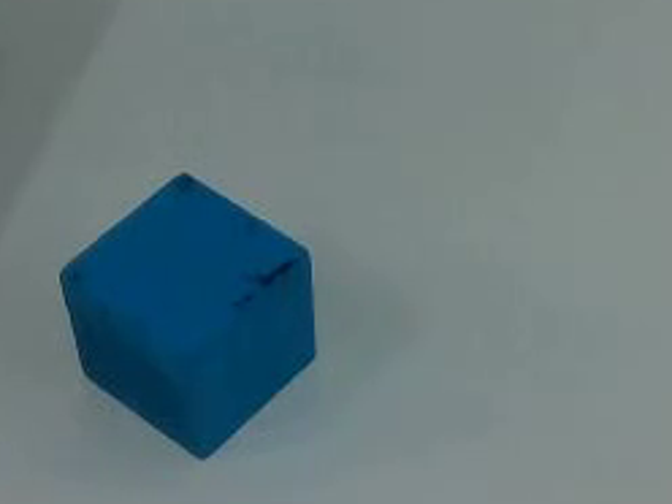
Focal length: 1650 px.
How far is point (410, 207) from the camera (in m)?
0.530
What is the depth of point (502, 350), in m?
0.491
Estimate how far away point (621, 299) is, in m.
0.503
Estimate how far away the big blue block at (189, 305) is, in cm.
47.4
